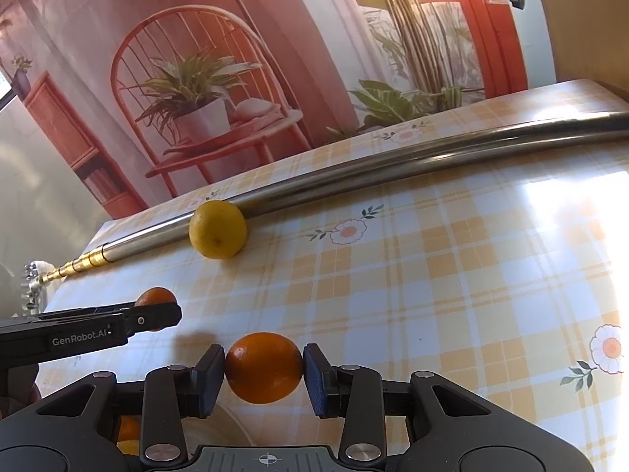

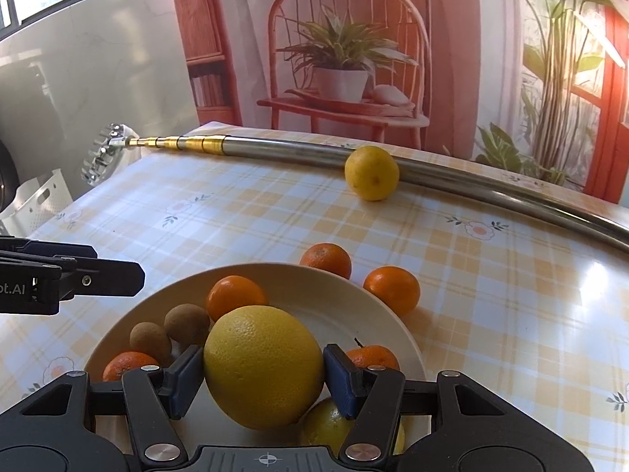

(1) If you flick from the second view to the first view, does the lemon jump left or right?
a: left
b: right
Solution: a: left
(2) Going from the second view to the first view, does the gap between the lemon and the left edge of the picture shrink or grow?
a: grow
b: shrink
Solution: b: shrink
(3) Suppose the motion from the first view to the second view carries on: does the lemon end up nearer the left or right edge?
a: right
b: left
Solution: a: right
